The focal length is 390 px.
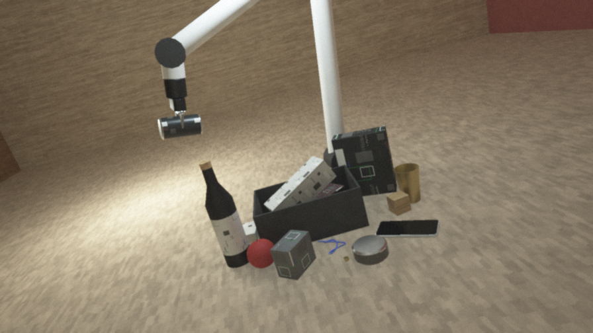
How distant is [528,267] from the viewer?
0.78 metres

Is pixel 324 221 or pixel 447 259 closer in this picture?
pixel 447 259

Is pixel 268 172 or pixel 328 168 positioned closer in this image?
pixel 328 168

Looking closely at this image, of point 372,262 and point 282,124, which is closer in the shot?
point 372,262

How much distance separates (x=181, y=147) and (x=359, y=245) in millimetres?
2055

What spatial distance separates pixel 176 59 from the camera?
3.636ft

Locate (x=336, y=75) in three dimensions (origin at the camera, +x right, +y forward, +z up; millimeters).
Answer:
(128, 1259, 291)

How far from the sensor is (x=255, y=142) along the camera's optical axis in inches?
91.42

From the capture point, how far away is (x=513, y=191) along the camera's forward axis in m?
1.06

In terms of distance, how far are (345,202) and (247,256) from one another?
296 mm

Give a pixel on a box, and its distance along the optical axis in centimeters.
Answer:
(302,185), 110.5 centimeters

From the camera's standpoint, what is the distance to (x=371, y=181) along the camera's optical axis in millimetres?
1245

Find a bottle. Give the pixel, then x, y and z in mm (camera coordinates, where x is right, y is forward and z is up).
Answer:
[224, 219], at (-186, 1021, -137)

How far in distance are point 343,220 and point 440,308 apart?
38.6 cm

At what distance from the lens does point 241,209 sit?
4.704 ft

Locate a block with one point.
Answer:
[398,203]

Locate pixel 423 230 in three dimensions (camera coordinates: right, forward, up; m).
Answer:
(0.318, 0.982, -0.161)

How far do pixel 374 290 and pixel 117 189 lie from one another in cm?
174.1

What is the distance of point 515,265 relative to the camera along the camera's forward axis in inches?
31.28

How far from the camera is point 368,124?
204.0cm

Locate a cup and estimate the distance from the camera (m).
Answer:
(409, 180), 1.110 m
